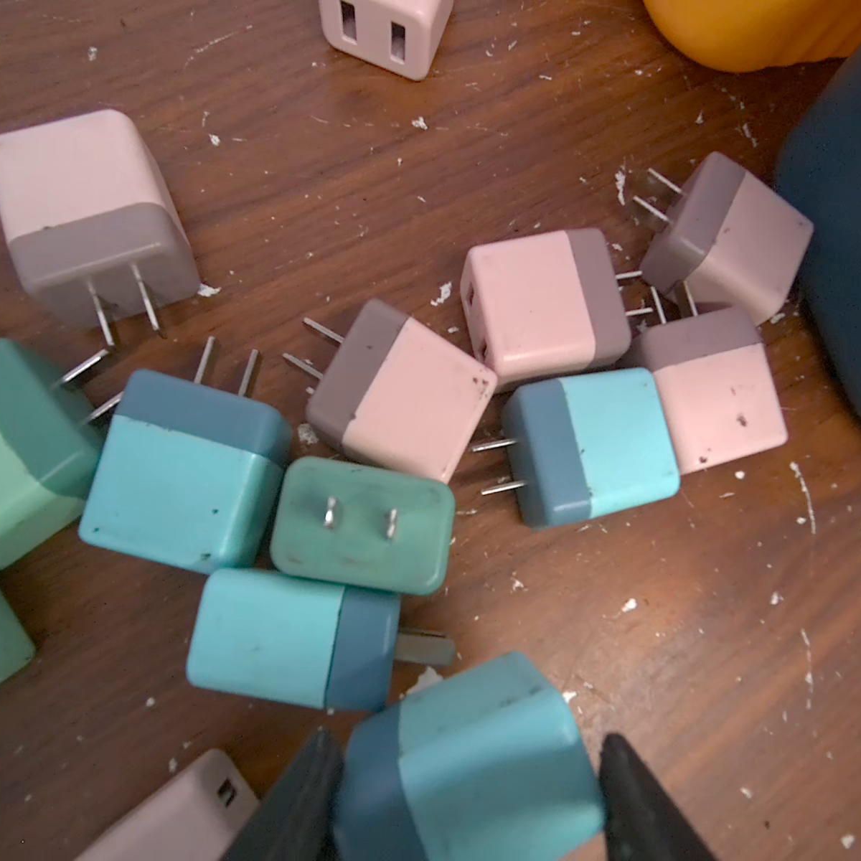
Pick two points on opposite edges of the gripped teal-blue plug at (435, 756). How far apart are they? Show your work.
Actual size ≈ 4.3 cm
Edges: (343, 756), (589, 756)
Apparent size = 589 - 343 = 246 px
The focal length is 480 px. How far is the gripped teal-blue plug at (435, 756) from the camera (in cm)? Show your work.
Depth = focal length · actual size / apparent size = 480 · 4.3 / 246 = 8.4 cm
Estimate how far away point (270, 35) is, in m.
0.18
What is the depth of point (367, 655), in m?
0.11
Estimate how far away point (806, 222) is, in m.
0.17
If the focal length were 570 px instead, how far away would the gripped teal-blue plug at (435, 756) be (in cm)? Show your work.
Depth = focal length · actual size / apparent size = 570 · 4.3 / 246 = 10.0 cm
